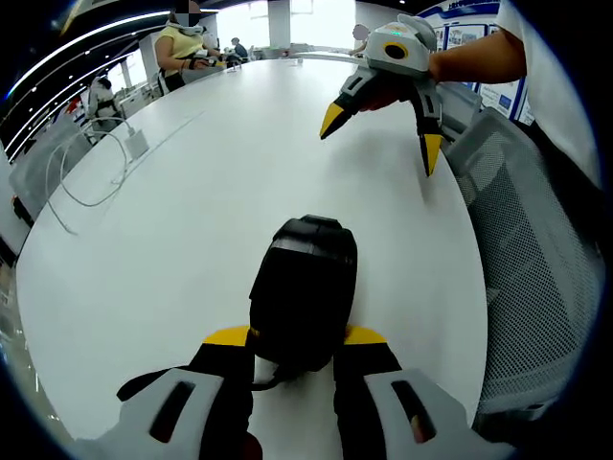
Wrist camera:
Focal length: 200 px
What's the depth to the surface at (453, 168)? roughly 30.0 centimeters
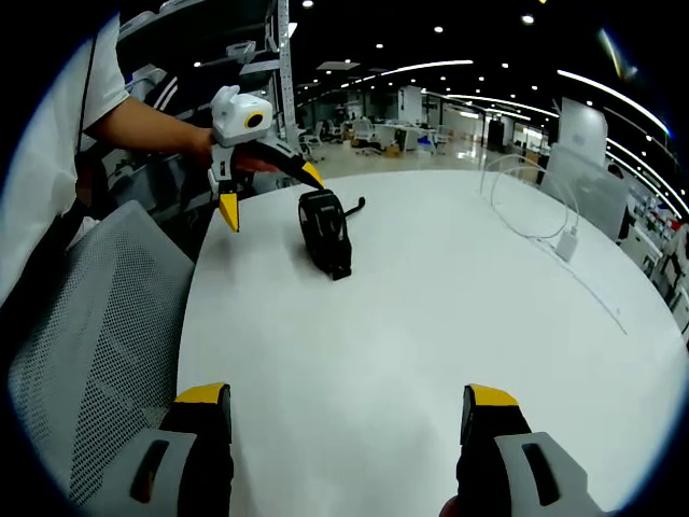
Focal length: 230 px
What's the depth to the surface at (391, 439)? roughly 13.0 centimeters
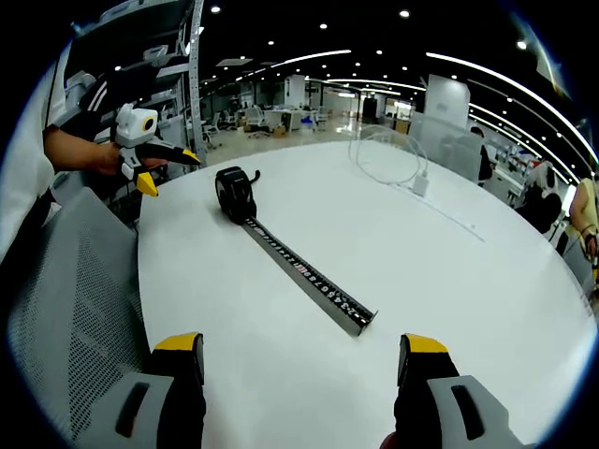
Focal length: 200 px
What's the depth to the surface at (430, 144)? roughly 86.9 centimeters
